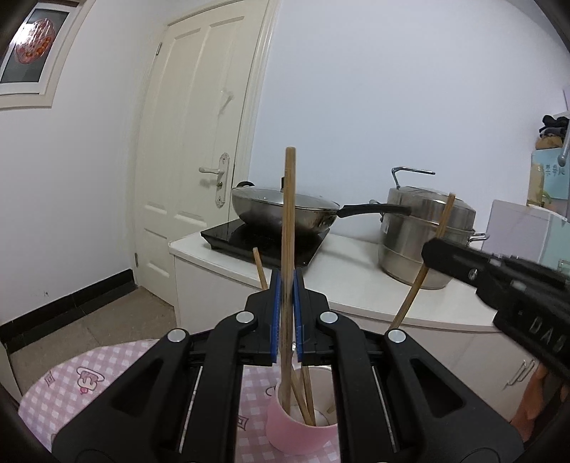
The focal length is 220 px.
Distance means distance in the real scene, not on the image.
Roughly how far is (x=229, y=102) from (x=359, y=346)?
106.8 centimetres

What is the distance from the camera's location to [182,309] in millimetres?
528

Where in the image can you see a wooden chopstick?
[288, 228]

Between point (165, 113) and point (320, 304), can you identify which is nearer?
point (320, 304)

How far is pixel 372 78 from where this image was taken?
70.3 centimetres

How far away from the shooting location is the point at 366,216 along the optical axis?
82.4 cm

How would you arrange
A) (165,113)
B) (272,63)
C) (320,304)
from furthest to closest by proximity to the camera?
(165,113) > (272,63) > (320,304)

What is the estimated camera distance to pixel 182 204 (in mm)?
1088

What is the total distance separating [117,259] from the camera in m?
1.245

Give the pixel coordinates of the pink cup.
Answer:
(299, 433)

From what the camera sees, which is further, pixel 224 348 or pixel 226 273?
pixel 226 273

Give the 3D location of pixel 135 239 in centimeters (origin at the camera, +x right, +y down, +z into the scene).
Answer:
(-107.6, 13.9, 129.5)

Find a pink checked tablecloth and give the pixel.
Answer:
(107,370)

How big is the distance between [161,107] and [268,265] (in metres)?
1.187

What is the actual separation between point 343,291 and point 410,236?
21.6 cm

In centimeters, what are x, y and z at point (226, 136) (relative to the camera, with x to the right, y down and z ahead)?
(-27.6, -37.9, 93.3)

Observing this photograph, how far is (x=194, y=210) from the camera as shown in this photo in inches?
41.96

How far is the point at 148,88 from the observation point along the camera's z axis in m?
1.059

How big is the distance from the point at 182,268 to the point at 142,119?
1201 mm

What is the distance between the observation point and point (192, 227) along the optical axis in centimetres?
108.8
